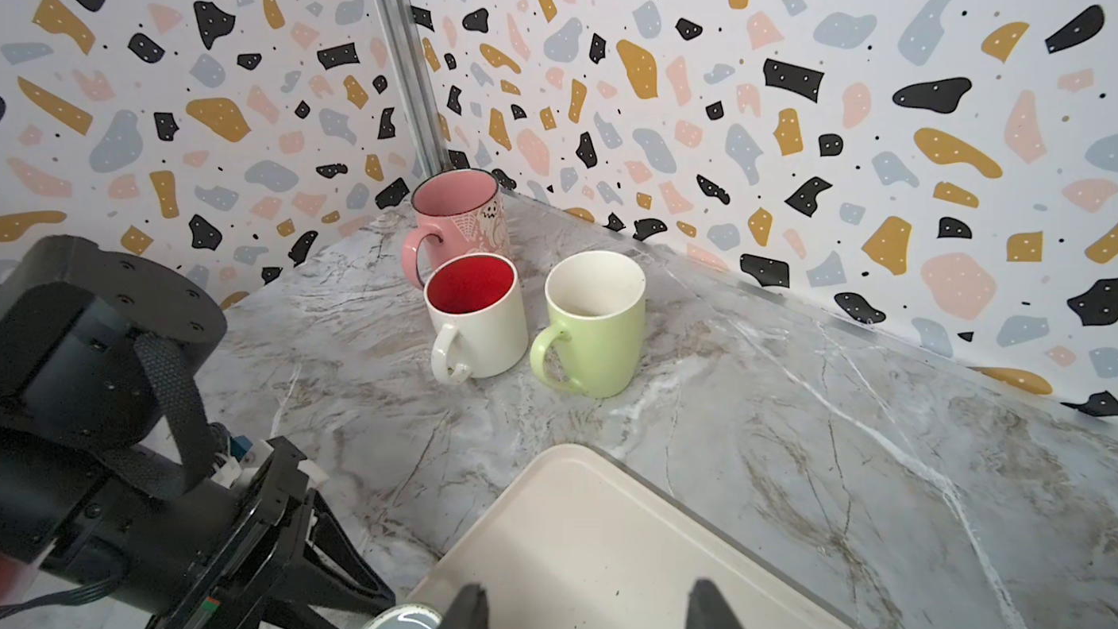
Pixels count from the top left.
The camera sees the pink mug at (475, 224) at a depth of 50.9 centimetres.
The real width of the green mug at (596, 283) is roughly 8.0 centimetres.
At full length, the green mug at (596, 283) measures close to 11.8 centimetres.
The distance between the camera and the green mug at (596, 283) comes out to 46.9 centimetres.
